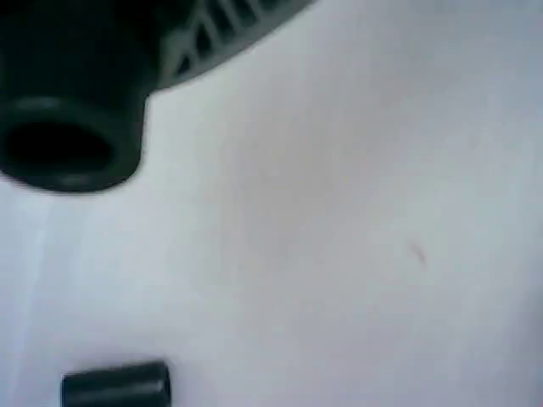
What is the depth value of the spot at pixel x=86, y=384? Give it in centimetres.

23.6

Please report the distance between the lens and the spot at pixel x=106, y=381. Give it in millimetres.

237

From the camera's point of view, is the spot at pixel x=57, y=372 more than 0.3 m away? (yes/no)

no

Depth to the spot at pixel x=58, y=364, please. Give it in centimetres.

24.0

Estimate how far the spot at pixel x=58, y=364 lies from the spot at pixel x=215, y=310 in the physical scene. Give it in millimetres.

101

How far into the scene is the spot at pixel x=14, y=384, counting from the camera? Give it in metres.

0.236

